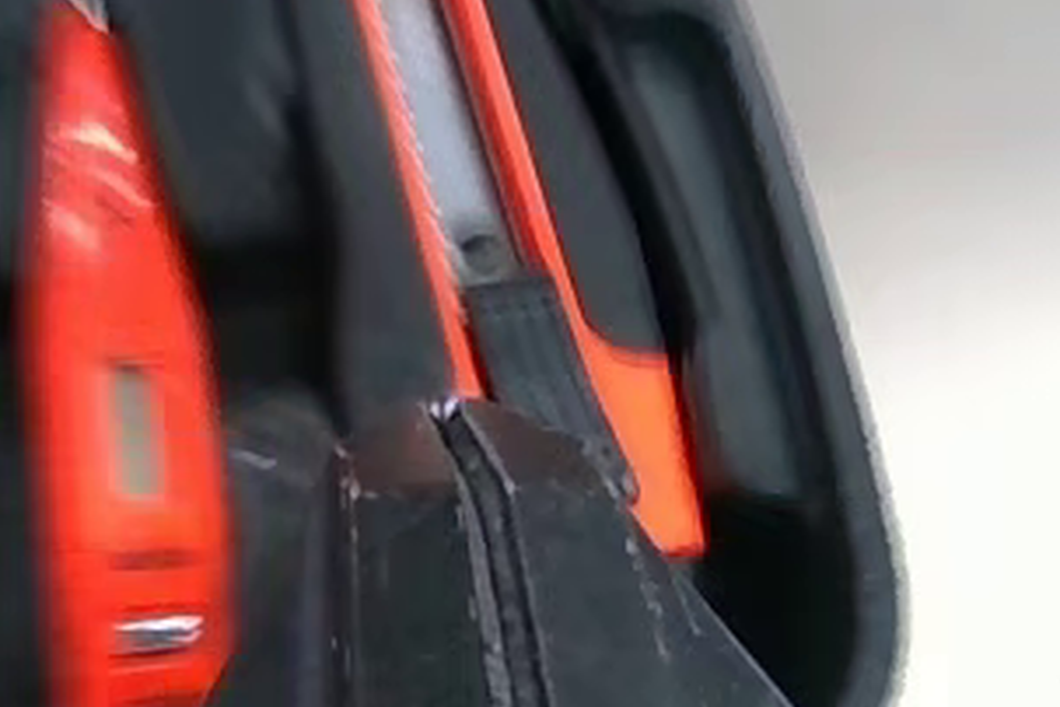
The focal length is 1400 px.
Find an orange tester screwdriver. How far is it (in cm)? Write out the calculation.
Location: (127, 446)
Endpoints: (28, 395), (212, 377)
Apparent span = √((212 − 28)² + (395 − 377)²) = 185 px
True span ≈ 2.0 cm
Distance from the camera = focal length × true span / apparent span = 1400 × 2.0 / 185 = 15.1 cm
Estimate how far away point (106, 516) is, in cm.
14.1
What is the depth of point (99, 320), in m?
0.152
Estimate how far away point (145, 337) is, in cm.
15.2
